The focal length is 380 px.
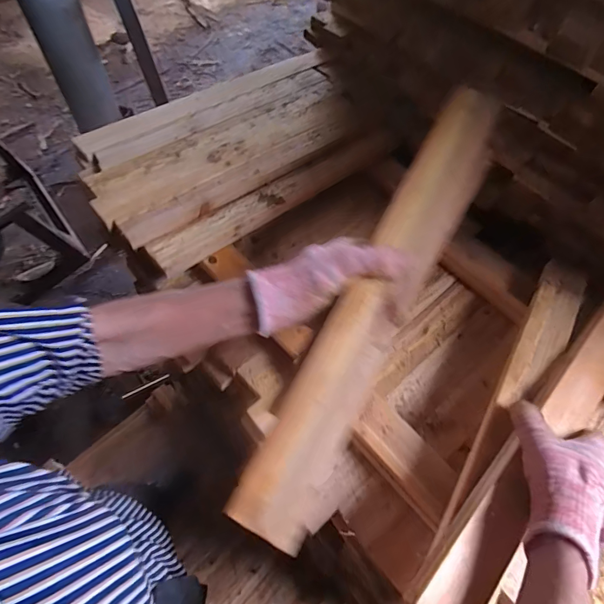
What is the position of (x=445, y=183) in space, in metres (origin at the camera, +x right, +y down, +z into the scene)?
(0.143, -0.118, 0.381)

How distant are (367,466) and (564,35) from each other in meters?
0.567

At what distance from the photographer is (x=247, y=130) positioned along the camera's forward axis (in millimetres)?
664

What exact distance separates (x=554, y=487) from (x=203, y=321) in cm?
33.3

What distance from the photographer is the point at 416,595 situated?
29.9cm

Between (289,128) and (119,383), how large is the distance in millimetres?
1539

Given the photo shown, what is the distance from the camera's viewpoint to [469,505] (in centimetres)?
34.7

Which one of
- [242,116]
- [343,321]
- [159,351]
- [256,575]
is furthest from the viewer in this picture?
[256,575]

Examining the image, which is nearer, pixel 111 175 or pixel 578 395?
pixel 578 395

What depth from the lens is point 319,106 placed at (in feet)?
2.349

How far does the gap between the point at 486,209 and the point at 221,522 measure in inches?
45.23

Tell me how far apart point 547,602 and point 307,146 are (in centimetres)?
63.4

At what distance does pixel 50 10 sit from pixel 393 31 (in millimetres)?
727

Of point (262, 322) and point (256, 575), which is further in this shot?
point (256, 575)

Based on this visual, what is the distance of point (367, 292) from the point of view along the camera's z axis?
1.109 ft

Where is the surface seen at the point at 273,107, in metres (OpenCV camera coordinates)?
(-0.052, -0.359, 0.703)

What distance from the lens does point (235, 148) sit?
0.634m

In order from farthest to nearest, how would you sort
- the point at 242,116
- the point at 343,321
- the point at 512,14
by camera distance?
the point at 242,116 > the point at 512,14 > the point at 343,321

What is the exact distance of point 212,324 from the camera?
1.169 feet

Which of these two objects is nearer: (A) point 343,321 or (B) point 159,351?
(A) point 343,321

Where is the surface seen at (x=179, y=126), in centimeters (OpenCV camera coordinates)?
(-21.2, -30.3, 65.9)

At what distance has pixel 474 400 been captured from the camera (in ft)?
1.647

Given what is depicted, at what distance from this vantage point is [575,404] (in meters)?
0.420
